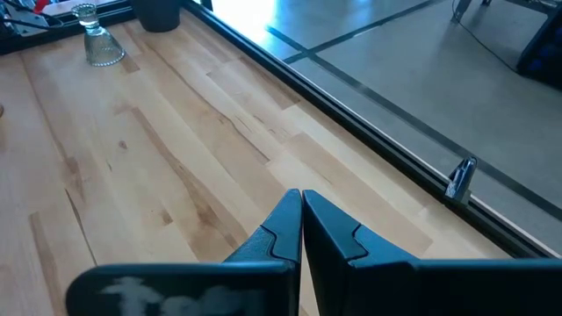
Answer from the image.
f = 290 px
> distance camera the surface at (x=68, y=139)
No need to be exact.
412 mm
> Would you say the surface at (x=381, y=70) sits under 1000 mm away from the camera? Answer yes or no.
No
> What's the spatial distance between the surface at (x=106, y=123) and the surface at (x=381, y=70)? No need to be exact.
1955 mm
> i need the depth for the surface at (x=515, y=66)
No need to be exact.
2083 mm
